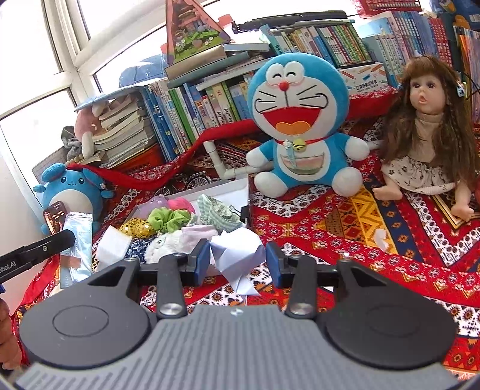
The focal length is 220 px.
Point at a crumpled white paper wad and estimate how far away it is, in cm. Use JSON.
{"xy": [237, 255], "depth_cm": 13.7}
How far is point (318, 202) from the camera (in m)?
0.362
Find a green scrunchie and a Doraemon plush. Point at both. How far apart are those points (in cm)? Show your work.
Green scrunchie: at (165, 220), depth ≈ 40.1 cm
Doraemon plush: at (300, 126), depth ≈ 32.6 cm
Difference in the image plane ≈ 27.9 cm
Depth difference = 40.1 − 32.6 = 7.5 cm
Distance = √(difference in the image plane² + depth difference²) = √(27.9² + 7.5²) = 28.9 cm
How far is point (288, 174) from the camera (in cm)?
40.0
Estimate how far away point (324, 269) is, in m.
0.084
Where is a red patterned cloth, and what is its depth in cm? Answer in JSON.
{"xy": [375, 234], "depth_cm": 25.4}
